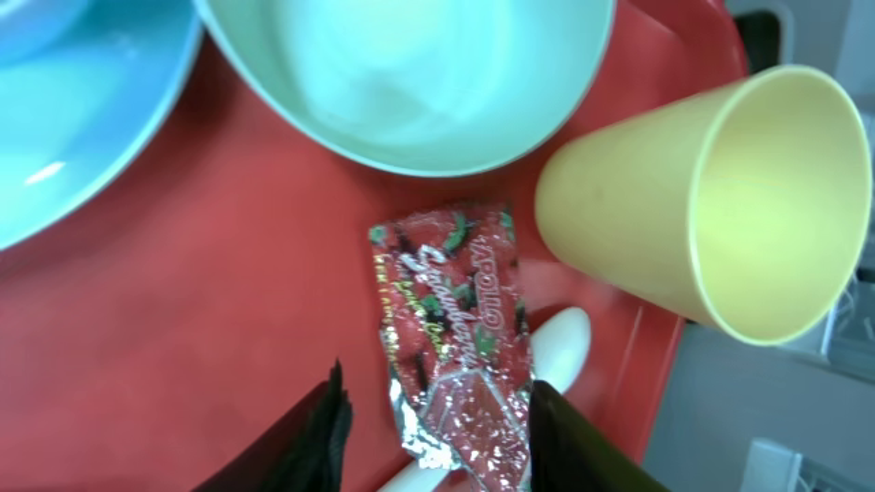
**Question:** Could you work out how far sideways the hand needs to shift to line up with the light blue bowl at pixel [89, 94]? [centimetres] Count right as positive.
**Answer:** -10.0

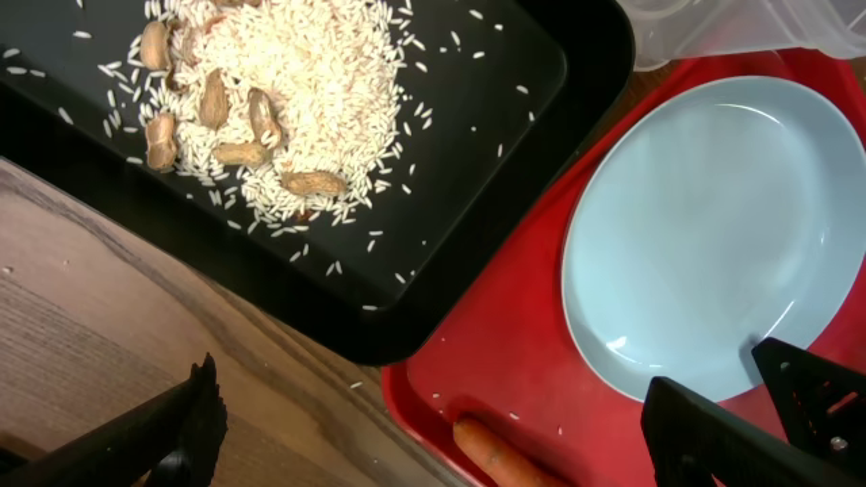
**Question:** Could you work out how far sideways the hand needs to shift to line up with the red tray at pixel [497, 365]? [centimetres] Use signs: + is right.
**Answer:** 3.7

